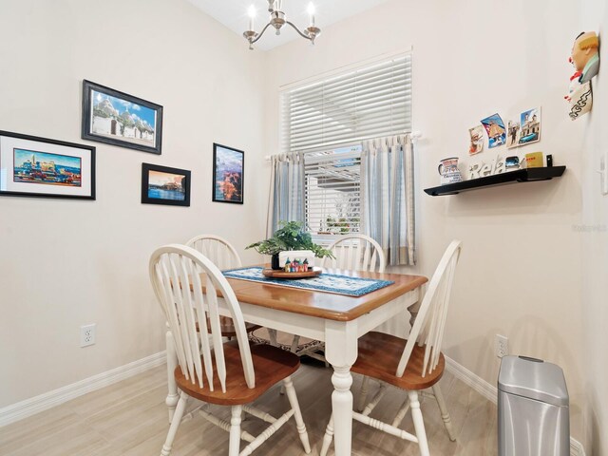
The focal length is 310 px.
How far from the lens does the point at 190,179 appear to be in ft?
8.64

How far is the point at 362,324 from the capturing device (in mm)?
1195

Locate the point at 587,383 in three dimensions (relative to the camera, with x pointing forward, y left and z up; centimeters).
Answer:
(130, -120, -66)

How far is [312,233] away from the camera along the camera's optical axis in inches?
125

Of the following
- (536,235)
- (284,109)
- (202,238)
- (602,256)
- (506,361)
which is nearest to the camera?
(602,256)

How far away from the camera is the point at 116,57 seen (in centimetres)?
213

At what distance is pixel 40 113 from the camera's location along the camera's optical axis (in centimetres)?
178

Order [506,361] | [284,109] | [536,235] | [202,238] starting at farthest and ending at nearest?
[284,109]
[202,238]
[536,235]
[506,361]

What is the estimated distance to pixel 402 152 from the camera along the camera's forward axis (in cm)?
251

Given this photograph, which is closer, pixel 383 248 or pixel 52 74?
pixel 52 74

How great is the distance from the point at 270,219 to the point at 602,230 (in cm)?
256

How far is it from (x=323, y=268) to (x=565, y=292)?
4.16ft

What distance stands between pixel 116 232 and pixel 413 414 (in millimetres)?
2086

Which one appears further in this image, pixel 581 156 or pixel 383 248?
pixel 383 248

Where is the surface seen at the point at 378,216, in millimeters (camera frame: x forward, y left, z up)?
(2604, -631, 101)

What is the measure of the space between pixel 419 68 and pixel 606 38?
1.62 metres

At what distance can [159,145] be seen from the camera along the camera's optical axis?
94.1 inches

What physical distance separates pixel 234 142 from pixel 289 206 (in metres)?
0.85

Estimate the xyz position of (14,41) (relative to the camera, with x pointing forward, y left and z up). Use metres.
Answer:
(1.69, 1.59, 1.03)

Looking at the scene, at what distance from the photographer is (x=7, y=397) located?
1656 millimetres

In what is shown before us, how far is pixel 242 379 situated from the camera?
1.24 meters

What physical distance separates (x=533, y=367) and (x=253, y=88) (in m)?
3.27

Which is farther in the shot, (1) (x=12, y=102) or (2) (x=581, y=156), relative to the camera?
(1) (x=12, y=102)
